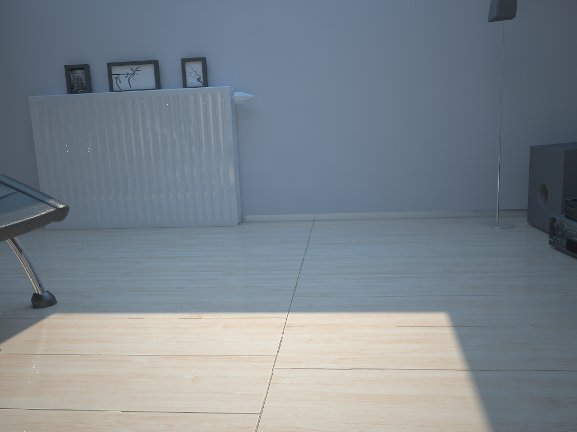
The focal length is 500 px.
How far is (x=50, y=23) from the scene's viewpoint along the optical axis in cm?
295

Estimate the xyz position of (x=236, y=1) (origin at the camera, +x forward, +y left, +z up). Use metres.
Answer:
(2.83, 0.29, 1.22)

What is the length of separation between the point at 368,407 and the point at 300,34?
232 cm

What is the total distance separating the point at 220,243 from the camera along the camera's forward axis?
2.48 meters

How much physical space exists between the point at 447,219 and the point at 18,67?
2705 millimetres

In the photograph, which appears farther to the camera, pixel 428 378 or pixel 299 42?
pixel 299 42

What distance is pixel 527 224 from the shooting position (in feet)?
8.65

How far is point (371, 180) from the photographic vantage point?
2925 mm

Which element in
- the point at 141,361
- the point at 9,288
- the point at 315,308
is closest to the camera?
the point at 141,361

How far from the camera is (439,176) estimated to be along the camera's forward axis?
2883 mm

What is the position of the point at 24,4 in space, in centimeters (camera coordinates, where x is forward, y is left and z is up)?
(295, 156, 125)

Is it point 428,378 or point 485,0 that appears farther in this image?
point 485,0

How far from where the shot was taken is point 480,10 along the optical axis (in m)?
2.71

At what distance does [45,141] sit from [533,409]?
113 inches

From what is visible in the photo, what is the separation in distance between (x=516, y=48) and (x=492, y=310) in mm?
1856

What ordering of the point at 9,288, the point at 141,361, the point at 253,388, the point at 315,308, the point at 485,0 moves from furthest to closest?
the point at 485,0, the point at 9,288, the point at 315,308, the point at 141,361, the point at 253,388

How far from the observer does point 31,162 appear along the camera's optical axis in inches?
123

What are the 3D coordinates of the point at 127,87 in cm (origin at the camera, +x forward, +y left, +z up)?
(293, 95, 75)

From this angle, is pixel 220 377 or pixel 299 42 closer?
pixel 220 377

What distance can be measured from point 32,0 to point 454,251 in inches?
108

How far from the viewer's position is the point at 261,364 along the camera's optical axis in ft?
3.86

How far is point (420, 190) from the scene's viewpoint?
291cm

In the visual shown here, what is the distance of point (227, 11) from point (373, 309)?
2060mm
